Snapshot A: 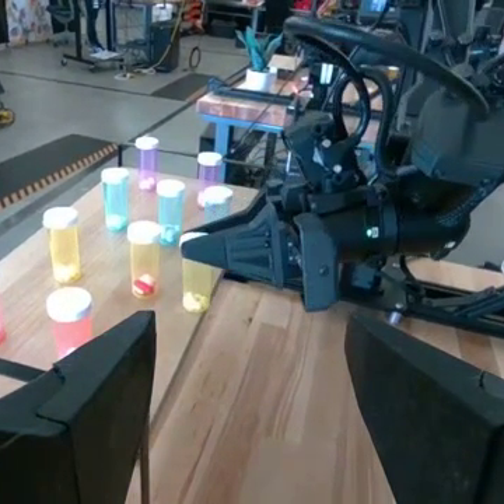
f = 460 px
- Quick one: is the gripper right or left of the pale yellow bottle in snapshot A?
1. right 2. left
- 1
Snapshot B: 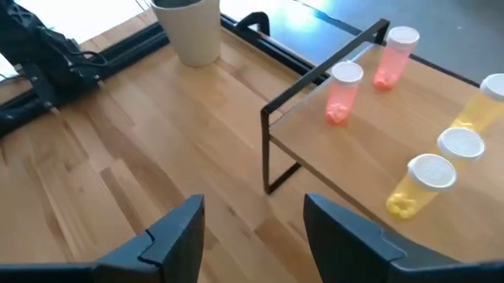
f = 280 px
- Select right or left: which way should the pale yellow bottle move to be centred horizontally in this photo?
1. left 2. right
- 1
